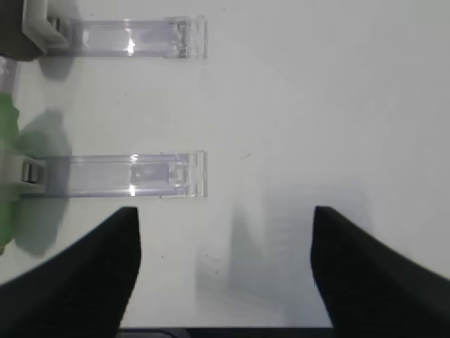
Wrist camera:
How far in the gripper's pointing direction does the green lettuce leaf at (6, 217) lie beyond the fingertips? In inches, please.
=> Approximately 4.6 inches
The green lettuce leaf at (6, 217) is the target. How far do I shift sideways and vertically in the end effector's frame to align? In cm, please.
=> Left by 16.0 centimeters / down by 6.5 centimeters
